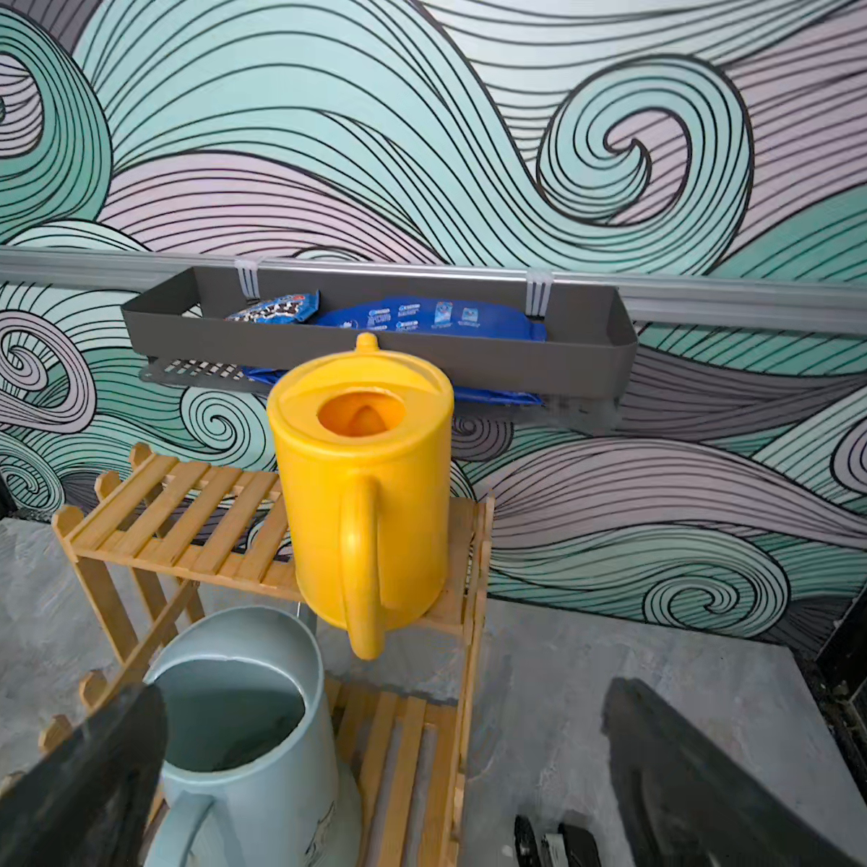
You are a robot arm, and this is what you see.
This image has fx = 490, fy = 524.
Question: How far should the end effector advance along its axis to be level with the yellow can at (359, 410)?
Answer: 6.8 inches

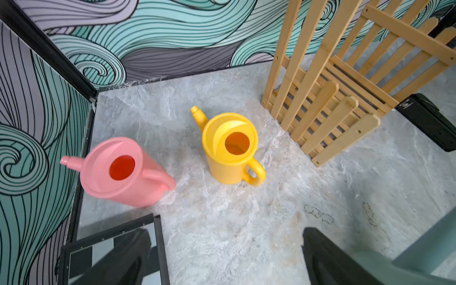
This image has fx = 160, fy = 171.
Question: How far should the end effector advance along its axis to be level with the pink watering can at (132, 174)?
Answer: 5.3 inches

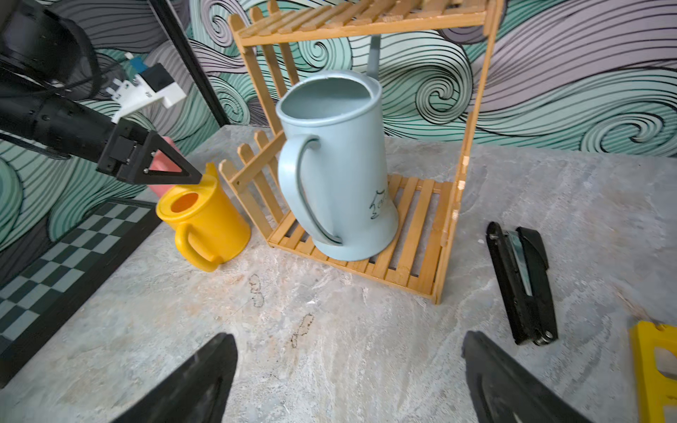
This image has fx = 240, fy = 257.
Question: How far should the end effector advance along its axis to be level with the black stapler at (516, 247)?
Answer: 8.2 inches

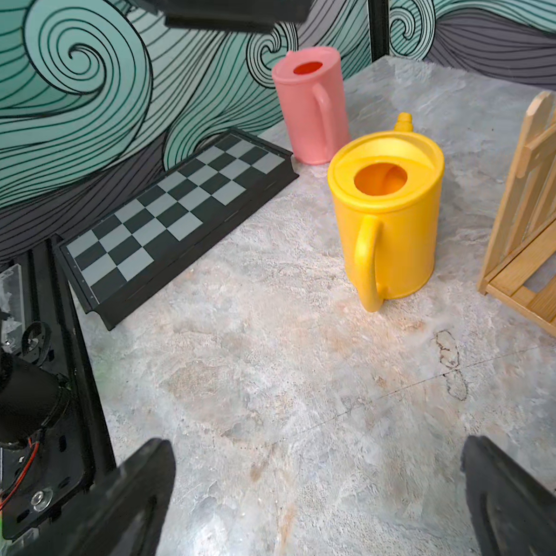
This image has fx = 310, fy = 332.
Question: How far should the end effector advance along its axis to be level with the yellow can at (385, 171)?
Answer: 8.5 inches

